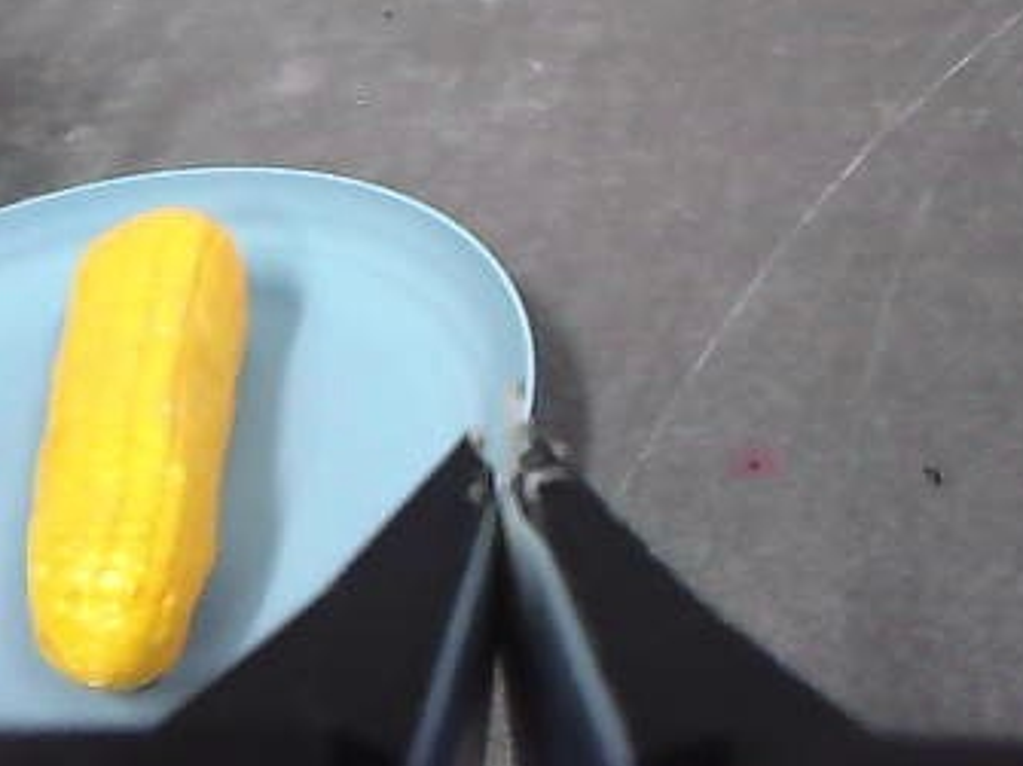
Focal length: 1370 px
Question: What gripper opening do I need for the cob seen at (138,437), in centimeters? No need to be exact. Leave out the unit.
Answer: 4

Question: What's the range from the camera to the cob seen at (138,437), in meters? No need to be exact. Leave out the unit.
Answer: 0.27

